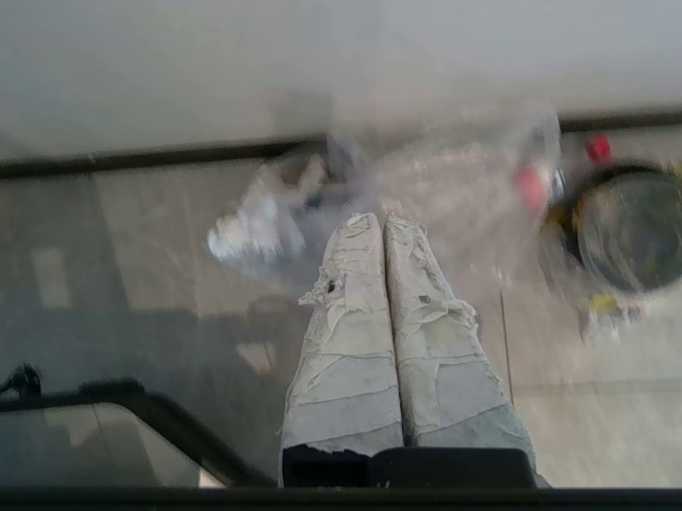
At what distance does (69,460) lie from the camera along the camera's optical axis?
15.79 inches

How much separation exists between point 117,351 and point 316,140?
426 millimetres

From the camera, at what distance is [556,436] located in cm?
61.1

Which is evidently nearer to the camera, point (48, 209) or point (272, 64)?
point (272, 64)

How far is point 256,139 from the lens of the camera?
0.663 metres

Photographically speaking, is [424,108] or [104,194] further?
[104,194]

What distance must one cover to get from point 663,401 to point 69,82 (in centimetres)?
83.0

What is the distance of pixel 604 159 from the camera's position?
62.7 cm

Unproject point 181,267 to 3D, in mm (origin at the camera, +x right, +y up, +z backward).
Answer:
(-239, -19, -684)

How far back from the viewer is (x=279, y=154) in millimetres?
692

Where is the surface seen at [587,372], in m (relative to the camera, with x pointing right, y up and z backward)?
(0.338, -0.160, -0.624)

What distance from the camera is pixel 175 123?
597mm

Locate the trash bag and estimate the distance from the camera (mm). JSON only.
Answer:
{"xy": [310, 206], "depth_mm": 596}

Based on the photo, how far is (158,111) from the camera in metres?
0.564

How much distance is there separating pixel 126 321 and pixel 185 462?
1.109 feet

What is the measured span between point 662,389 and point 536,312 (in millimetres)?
193

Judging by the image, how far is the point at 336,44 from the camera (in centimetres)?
45.0

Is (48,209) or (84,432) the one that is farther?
(48,209)
